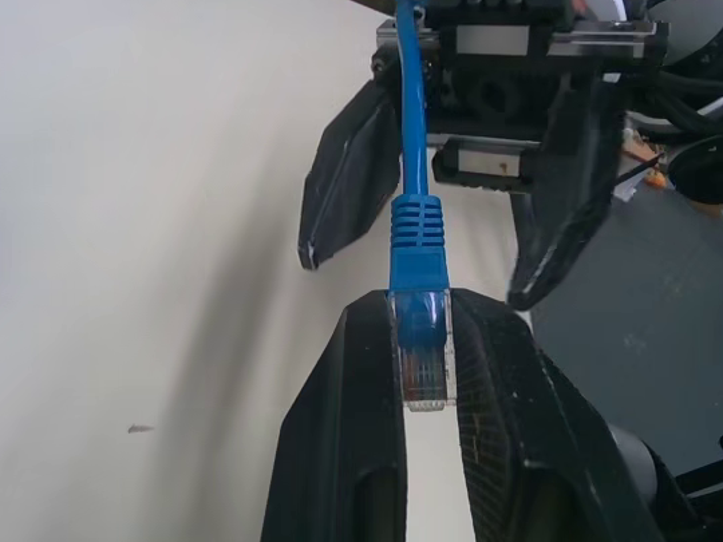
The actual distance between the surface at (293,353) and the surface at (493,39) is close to 0.15 metres.
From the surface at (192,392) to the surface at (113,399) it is 0.03 metres.
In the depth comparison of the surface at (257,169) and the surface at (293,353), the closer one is the surface at (293,353).
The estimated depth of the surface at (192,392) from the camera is 0.20 metres.
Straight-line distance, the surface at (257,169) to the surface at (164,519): 0.19 metres.
